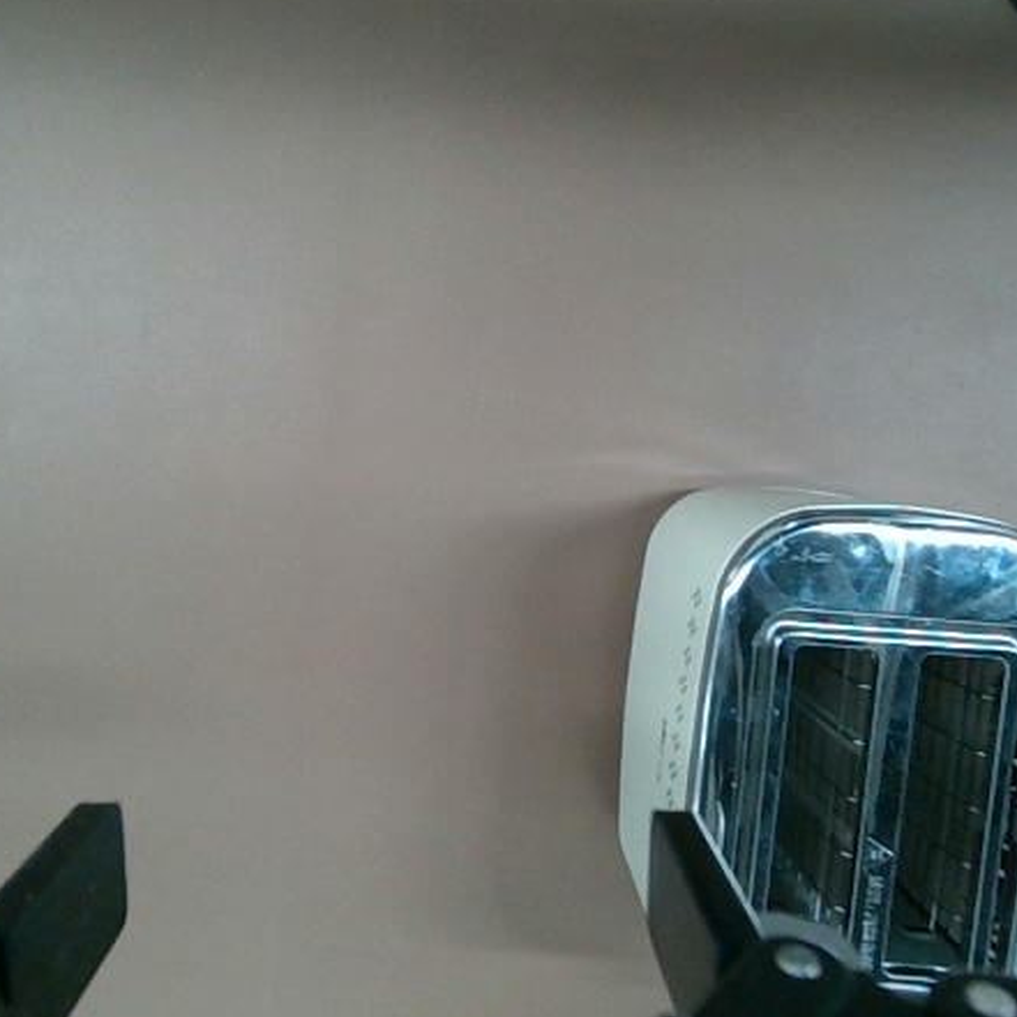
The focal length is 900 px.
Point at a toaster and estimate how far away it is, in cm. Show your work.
Pixel: (849, 679)
Endpoints: (822, 932), (875, 506)
Size in pixels = sqrt((875 - 822)^2 + (932 - 506)^2) = 429 px
Actual size: about 18.8 cm
Distance = focal length * actual size / size in pixels = 900 * 18.8 / 429 = 39.4 cm
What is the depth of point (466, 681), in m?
0.548
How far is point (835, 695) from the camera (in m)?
0.380
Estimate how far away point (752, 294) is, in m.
0.527
